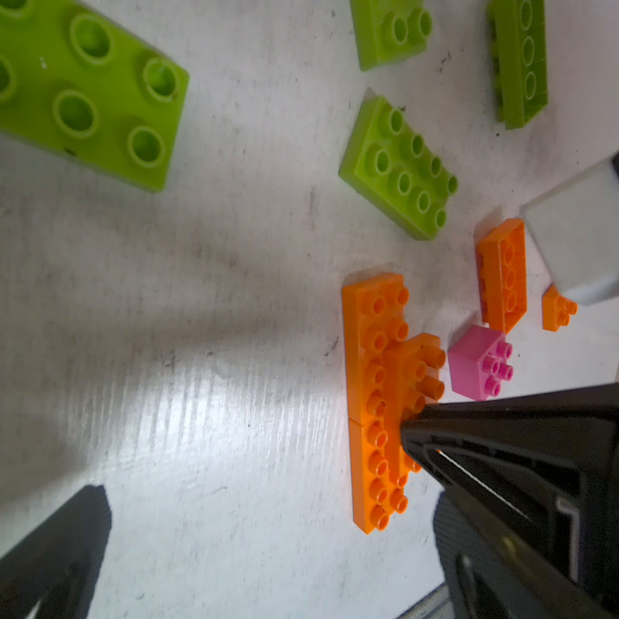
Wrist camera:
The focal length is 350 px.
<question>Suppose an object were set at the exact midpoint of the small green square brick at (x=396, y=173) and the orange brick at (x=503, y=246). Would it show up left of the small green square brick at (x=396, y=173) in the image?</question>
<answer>No</answer>
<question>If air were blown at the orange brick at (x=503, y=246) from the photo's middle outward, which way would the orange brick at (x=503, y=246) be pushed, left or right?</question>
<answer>Right</answer>
